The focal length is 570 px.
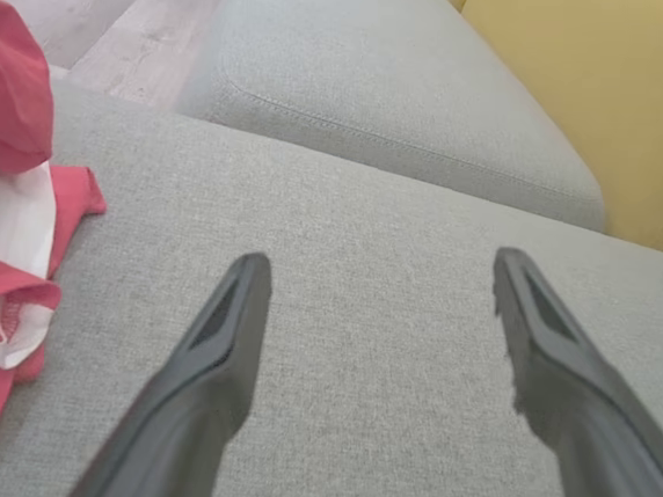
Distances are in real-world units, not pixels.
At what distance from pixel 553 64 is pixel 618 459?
1100 millimetres

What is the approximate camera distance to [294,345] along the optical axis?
27.5 cm

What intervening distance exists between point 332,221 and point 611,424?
31.0 centimetres

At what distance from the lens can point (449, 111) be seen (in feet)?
2.294

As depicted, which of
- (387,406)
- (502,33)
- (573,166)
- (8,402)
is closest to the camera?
(8,402)

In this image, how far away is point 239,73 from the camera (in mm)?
631

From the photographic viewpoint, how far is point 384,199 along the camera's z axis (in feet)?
1.402

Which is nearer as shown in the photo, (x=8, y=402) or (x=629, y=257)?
(x=8, y=402)

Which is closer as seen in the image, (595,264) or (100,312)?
(100,312)

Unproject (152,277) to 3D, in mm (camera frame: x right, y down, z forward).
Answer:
(-86, 14, 283)

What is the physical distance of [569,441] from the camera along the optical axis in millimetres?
73

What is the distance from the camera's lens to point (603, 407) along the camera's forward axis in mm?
69

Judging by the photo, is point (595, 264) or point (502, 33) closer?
point (595, 264)

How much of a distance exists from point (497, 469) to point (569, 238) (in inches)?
11.34

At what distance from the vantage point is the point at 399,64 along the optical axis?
2.463 ft

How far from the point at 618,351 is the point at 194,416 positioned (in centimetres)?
34.9

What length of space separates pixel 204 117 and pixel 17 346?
1.480ft

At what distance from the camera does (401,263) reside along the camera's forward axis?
35.6 cm

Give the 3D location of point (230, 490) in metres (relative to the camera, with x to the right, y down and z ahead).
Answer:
(-0.037, 0.089, 0.215)

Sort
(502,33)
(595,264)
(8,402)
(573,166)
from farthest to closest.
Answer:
(502,33) > (573,166) > (595,264) > (8,402)

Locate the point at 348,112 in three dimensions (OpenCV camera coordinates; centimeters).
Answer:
(1.9, -15.4, 63.5)

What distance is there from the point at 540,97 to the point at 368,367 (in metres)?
0.918

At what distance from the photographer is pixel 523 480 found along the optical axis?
256mm
